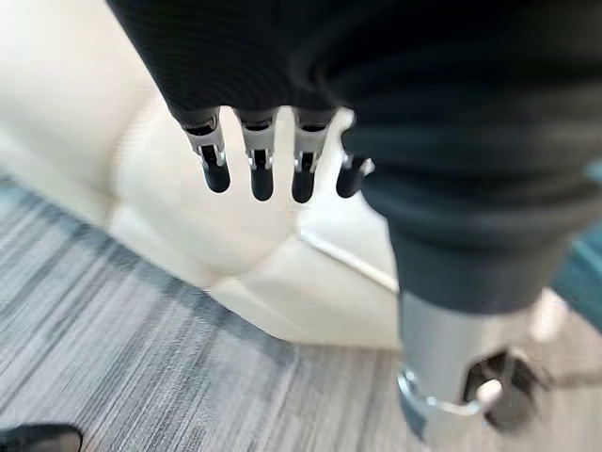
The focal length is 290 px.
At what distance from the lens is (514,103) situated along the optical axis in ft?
0.14

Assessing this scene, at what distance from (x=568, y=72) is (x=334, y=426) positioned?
2.569 feet

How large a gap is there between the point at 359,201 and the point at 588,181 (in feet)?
0.91

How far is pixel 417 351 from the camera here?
6.1cm

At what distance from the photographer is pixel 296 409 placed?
65.0 cm

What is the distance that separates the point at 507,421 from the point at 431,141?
1252mm

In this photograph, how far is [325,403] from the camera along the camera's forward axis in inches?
27.01

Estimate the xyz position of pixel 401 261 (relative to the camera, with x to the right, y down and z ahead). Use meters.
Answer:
(0.018, 0.004, 0.057)

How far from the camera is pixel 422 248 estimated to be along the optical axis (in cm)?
5.1

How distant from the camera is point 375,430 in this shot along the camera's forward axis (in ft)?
2.40

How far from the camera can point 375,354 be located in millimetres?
788

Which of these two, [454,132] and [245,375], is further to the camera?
[245,375]

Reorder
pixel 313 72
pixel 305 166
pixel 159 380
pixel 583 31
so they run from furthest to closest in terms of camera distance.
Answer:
pixel 159 380
pixel 305 166
pixel 313 72
pixel 583 31

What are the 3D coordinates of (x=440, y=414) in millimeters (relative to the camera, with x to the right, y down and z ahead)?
(30, 38, 66)

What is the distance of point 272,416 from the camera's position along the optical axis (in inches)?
24.50

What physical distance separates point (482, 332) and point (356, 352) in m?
0.76

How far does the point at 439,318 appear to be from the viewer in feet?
0.18

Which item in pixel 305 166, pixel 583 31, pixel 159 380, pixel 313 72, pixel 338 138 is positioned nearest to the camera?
pixel 583 31

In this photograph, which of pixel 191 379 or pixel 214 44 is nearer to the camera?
pixel 214 44

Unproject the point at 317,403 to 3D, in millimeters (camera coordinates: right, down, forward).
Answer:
(23, 368, 676)

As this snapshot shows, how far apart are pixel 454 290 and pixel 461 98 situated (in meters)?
0.03

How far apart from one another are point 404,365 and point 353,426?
29.96 inches

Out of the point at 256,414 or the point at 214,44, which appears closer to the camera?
the point at 214,44
